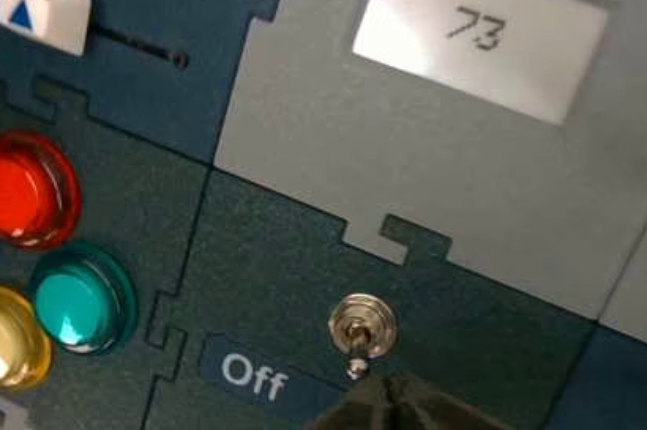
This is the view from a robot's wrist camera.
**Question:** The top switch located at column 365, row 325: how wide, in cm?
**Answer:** 1.8 cm

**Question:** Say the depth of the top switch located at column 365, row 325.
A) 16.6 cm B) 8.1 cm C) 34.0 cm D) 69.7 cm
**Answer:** A)

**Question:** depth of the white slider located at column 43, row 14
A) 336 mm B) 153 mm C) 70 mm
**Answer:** B)

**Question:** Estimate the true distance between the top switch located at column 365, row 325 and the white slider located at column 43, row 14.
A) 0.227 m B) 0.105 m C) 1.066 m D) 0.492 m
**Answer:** B)

